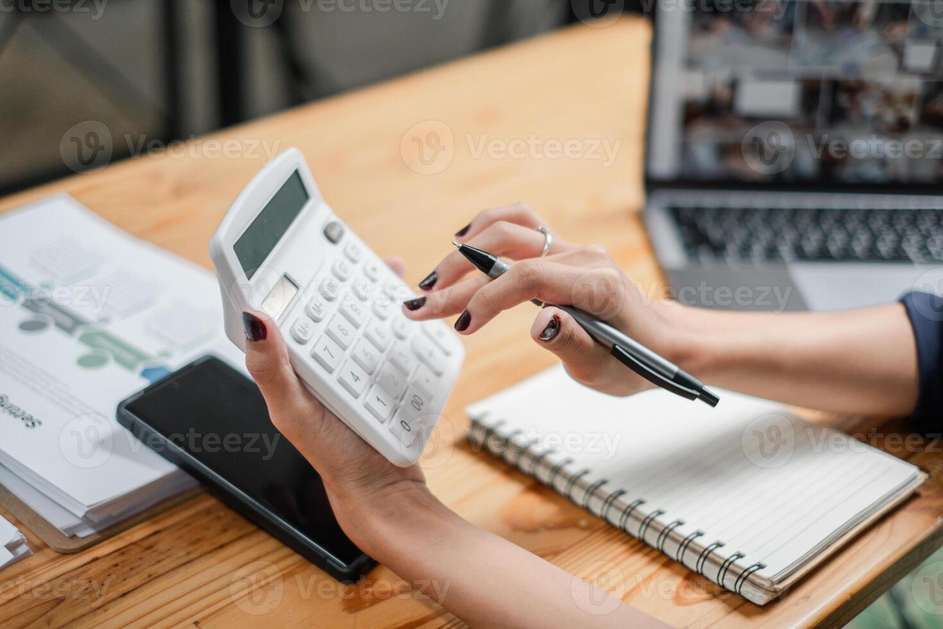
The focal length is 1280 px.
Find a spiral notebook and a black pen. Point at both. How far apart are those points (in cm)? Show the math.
Spiral notebook: pixel (697, 476), depth ≈ 57.3 cm
Black pen: pixel (610, 339), depth ≈ 55.9 cm
Offset in the image plane ≈ 7.4 cm
Depth offset = 57.3 − 55.9 = 1.4 cm
Distance = √(offset in the image plane² + depth offset²) = √(7.4² + 1.4²) = 7.5 cm
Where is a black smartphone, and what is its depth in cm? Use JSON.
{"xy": [242, 458], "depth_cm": 56.5}
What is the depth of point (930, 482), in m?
0.583
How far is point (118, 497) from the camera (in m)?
0.543
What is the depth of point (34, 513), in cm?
55.0
